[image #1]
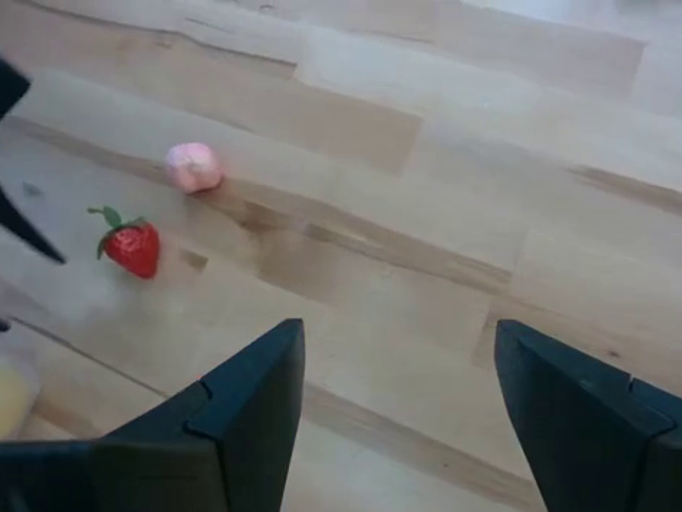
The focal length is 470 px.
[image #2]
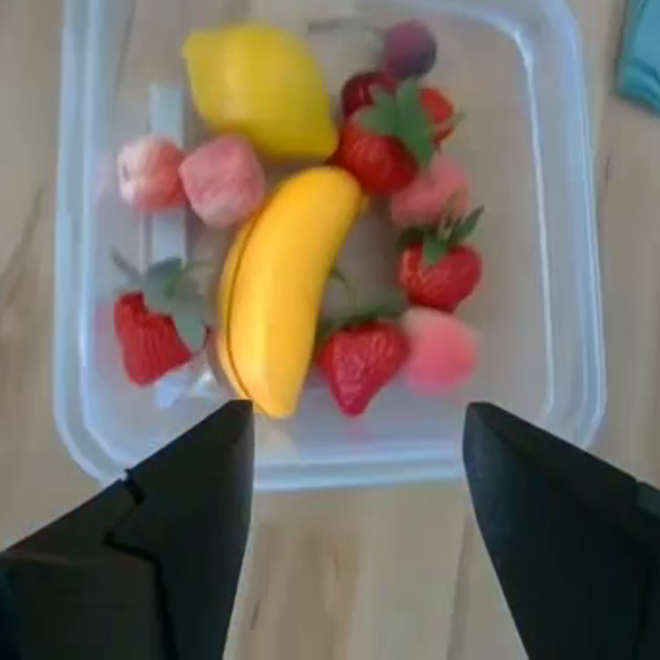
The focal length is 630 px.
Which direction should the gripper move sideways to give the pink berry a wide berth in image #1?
right
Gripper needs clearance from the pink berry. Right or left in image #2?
right
